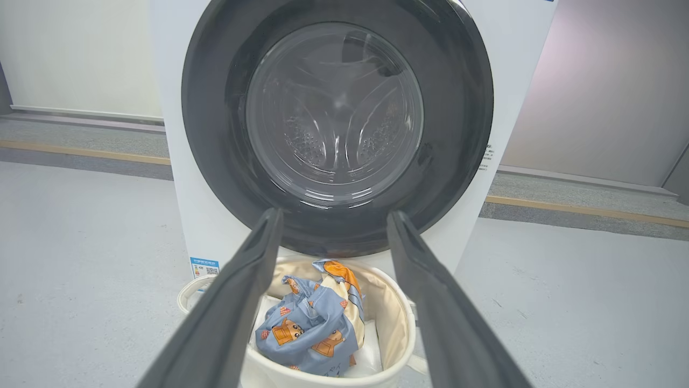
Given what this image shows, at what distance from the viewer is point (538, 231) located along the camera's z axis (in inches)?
46.77

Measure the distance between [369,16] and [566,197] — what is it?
4.874ft

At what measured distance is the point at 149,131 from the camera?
1397 mm

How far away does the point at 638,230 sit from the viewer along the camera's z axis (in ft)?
4.189

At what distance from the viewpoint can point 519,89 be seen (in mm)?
413

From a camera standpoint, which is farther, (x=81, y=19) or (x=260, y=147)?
(x=81, y=19)

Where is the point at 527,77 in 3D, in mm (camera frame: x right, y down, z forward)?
(289, -177, 405)

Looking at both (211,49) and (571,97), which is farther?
(571,97)

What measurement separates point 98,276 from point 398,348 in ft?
2.789

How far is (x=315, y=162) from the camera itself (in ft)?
1.656

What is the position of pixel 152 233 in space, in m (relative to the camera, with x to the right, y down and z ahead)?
(-0.684, 0.154, 0.934)

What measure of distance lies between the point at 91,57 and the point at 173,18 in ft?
4.482

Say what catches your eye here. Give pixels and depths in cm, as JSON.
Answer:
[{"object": "door", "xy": [336, 118], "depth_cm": 46.4}]

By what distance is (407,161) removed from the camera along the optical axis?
0.466m

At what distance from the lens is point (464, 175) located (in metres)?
0.440

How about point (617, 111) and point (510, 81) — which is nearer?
point (510, 81)

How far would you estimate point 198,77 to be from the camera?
1.304 ft

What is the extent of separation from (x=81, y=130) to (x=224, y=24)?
1551 mm
